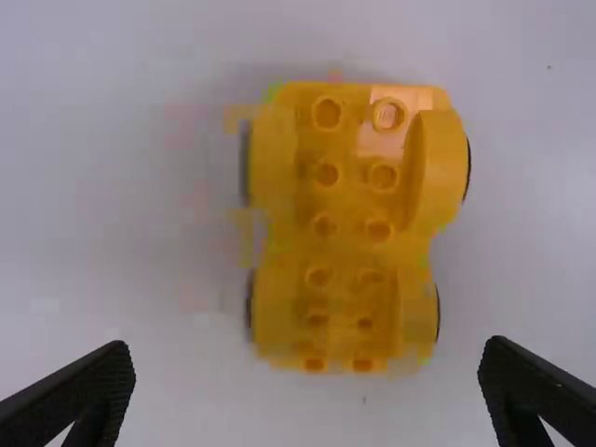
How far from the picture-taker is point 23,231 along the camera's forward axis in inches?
5.17

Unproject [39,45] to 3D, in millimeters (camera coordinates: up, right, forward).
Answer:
(55, -81, 109)

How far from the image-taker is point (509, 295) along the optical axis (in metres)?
0.14

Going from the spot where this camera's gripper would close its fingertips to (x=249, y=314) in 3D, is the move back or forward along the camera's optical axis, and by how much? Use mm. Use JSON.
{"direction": "forward", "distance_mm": 47}

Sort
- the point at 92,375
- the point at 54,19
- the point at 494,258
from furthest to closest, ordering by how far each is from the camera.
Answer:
the point at 494,258, the point at 54,19, the point at 92,375

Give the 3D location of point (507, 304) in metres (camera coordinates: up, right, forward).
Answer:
(-0.030, 0.078, 0.140)

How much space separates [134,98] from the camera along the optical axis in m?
0.11

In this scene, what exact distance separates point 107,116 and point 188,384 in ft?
0.37

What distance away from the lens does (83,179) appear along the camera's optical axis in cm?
12.4

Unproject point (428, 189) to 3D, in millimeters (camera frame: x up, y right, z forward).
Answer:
(9, 31, 91)

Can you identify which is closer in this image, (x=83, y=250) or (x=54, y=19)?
(x=54, y=19)

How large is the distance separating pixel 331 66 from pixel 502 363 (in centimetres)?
9.3

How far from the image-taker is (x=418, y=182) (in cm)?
9.2

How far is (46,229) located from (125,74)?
0.212ft

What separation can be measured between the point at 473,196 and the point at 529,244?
0.03 metres

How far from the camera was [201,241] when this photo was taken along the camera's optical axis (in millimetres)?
132

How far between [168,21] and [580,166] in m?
0.14

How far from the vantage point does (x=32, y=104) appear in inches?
4.54

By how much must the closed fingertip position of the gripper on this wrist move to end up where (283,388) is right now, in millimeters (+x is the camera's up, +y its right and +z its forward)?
(-36, -10, 62)

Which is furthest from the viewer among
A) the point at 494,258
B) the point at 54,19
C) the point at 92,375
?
the point at 494,258

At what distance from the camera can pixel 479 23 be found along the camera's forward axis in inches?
4.15

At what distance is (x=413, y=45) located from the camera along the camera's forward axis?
0.11 metres

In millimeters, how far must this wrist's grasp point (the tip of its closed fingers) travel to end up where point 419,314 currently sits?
35

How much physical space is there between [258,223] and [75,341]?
94mm

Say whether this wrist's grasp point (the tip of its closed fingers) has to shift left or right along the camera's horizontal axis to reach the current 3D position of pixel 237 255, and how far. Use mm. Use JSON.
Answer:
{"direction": "left", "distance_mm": 25}

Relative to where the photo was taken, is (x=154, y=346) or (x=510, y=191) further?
(x=154, y=346)
